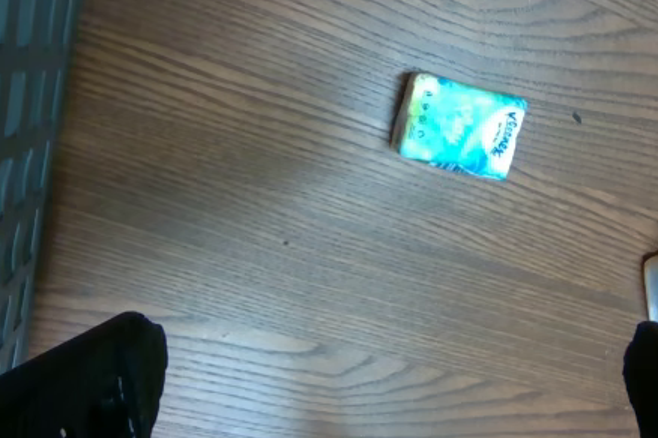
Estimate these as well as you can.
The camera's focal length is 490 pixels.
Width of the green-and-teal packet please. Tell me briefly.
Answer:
roughly 2.0 inches
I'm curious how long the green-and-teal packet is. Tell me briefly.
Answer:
Approximately 3.0 inches.
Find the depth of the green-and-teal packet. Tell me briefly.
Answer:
I'd say 11.7 inches.
